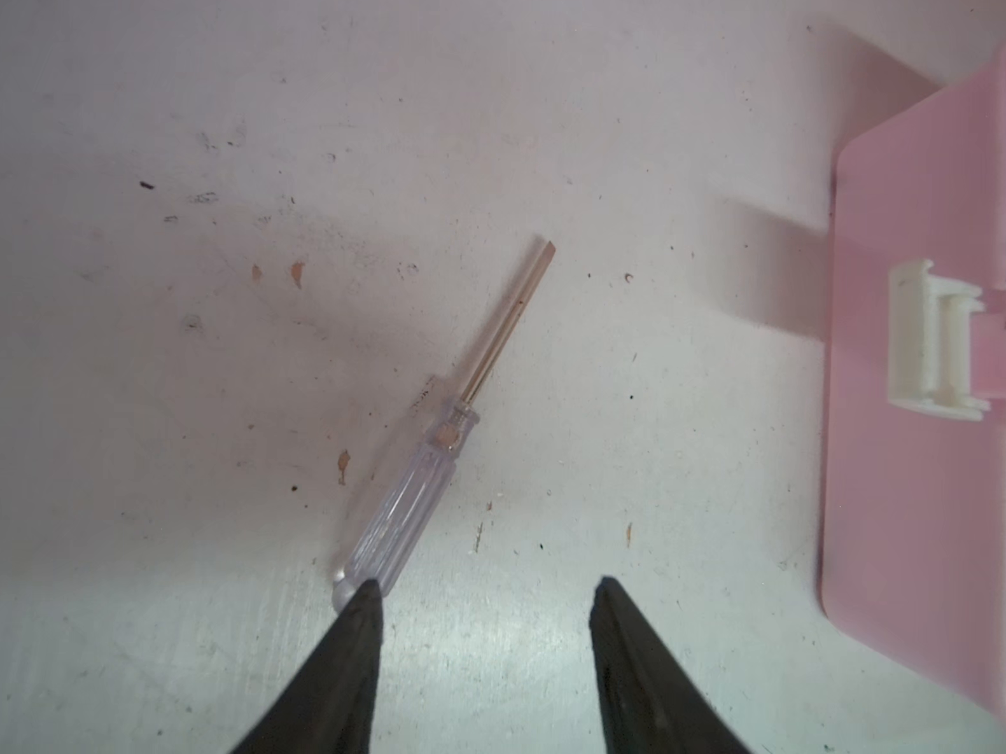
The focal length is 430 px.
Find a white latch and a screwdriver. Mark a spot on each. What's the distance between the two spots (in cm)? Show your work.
White latch: pixel (932, 304), depth ≈ 15.3 cm
Screwdriver: pixel (380, 553), depth ≈ 15.0 cm
Difference across the image ≈ 21.4 cm
Depth difference = 15.3 - 15.0 = 0.3 cm
Straight-line distance = sqrt(difference across the image^2 + depth difference^2) = sqrt(21.4^2 + 0.3^2) = 21.4 cm
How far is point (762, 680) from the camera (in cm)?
20.5
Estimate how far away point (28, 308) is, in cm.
12.3
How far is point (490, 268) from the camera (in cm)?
17.1
